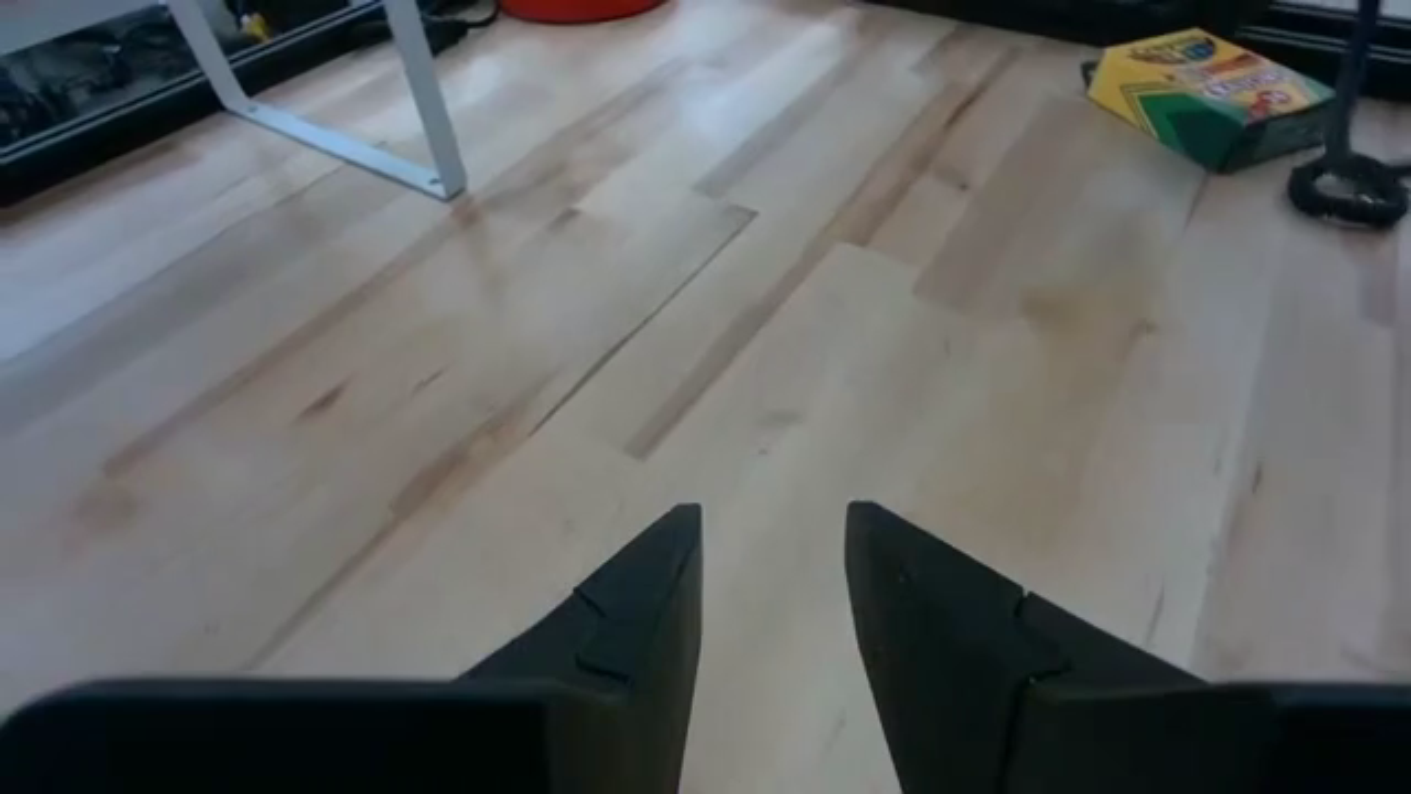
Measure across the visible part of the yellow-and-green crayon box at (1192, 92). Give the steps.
Physical span ≈ 11.6 cm
Edges: (1103, 52), (1310, 146)
Apparent span = √((1310 - 1103)² + (146 - 52)²) = 227 px
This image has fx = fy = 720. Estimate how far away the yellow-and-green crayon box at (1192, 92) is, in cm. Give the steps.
Depth = focal length · physical span / apparent span = 720 · 11.6 / 227 = 36.8 cm
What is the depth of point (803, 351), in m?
0.291
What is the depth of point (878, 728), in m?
0.194
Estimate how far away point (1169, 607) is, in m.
0.213
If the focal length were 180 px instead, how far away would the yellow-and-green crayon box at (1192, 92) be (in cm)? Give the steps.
Depth = focal length · physical span / apparent span = 180 · 11.6 / 227 = 9.2 cm
